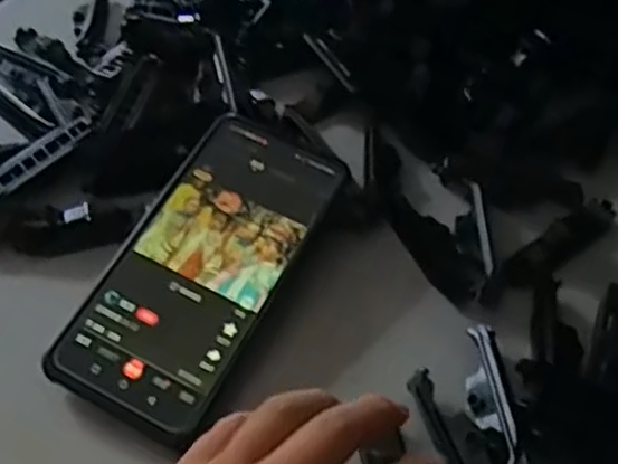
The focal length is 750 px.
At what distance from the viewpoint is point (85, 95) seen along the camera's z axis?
46.5 cm

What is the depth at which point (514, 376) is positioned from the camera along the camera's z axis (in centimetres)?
33.8

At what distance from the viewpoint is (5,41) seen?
0.505 meters

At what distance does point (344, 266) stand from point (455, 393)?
8.8 cm

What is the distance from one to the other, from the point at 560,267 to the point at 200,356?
19.3cm

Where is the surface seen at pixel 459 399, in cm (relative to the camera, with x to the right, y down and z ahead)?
(6.8, 7.5, 34.1)

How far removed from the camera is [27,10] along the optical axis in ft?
1.797

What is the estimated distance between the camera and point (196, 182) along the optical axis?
0.389 metres

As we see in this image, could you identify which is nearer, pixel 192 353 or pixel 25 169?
pixel 192 353

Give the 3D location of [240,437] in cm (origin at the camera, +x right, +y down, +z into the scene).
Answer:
(-2.5, 7.6, 27.9)

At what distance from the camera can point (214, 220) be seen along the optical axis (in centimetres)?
37.9

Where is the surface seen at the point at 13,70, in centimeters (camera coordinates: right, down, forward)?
(-19.1, -10.4, 48.1)

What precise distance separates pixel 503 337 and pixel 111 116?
0.831 ft

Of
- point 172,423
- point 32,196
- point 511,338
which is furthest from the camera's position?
point 32,196

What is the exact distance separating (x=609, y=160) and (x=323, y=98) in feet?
0.570

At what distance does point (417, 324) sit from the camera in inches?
14.82

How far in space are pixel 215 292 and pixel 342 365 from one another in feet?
0.230

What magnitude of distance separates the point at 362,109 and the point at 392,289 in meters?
0.128

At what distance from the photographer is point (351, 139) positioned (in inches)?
17.87

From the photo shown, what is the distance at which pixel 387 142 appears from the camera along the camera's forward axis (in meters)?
0.452

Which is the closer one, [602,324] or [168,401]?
[168,401]

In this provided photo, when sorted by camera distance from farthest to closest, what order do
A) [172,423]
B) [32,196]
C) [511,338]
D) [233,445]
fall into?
[32,196], [511,338], [172,423], [233,445]

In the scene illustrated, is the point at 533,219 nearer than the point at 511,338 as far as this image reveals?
No
